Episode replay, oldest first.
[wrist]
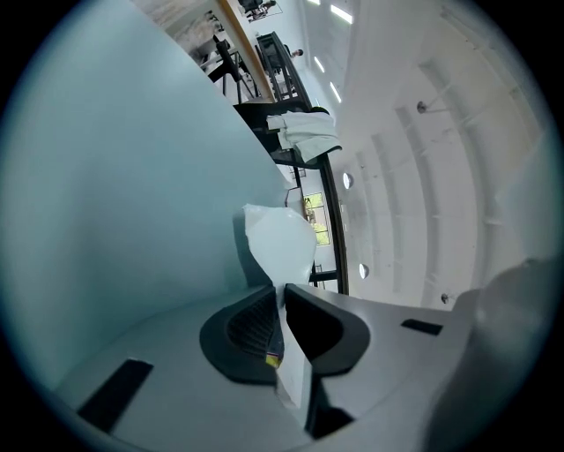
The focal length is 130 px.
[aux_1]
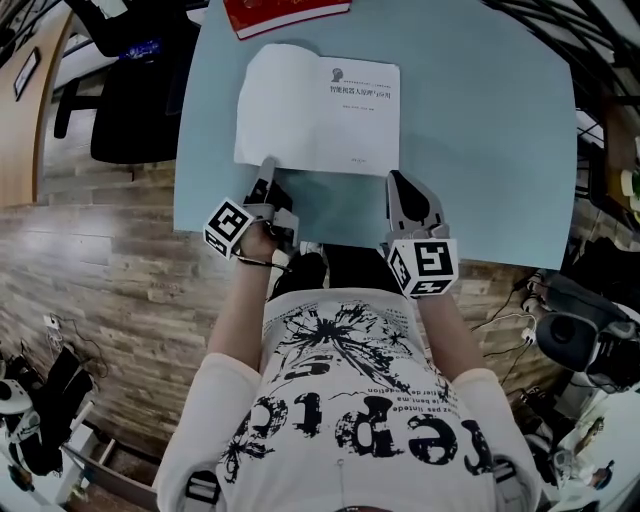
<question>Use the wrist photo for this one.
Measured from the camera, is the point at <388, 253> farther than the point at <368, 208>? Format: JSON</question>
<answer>{"result": false}</answer>
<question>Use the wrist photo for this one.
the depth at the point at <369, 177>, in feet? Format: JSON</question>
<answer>{"result_ft": 14.1}</answer>
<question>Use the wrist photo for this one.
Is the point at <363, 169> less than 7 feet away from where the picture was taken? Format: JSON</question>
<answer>{"result": false}</answer>
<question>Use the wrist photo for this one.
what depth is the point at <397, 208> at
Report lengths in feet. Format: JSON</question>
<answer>{"result_ft": 10.8}</answer>
